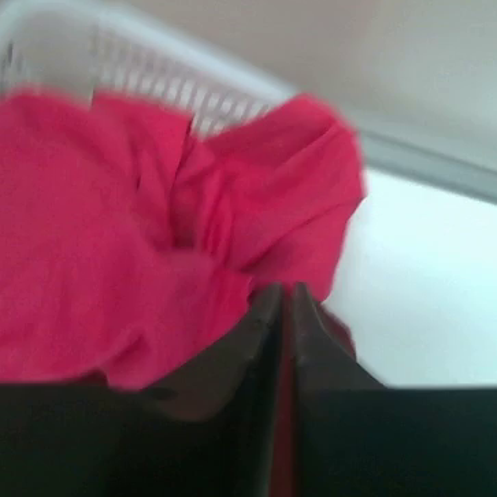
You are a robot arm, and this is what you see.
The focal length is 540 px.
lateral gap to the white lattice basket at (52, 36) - 16.8 cm left.
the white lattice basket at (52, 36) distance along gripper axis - 24.7 cm.
